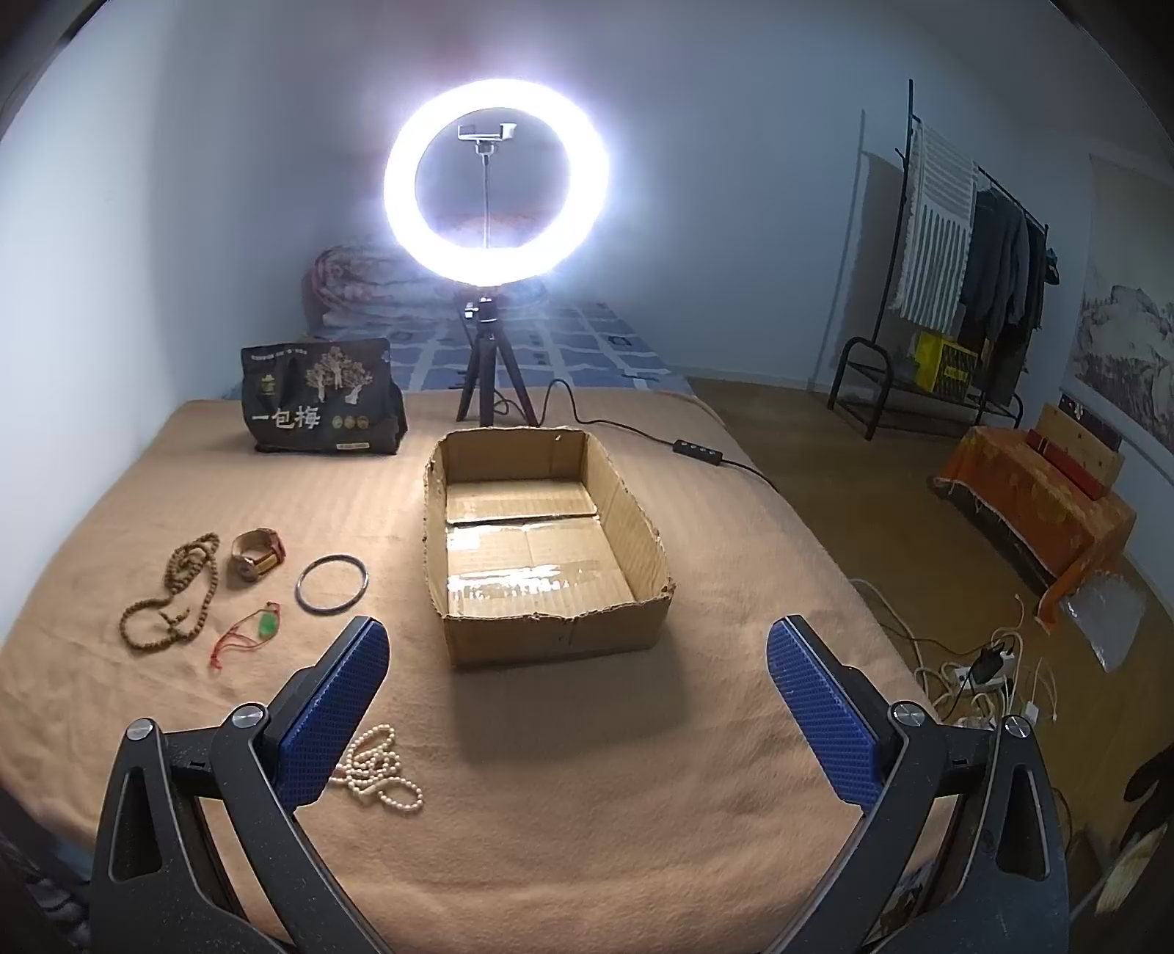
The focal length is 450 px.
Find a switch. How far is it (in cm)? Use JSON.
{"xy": [698, 450], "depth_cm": 61.1}
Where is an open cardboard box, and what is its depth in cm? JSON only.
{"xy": [547, 544], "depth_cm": 42.7}
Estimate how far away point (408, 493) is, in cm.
48.3
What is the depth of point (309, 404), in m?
0.514
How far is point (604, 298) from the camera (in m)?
1.733
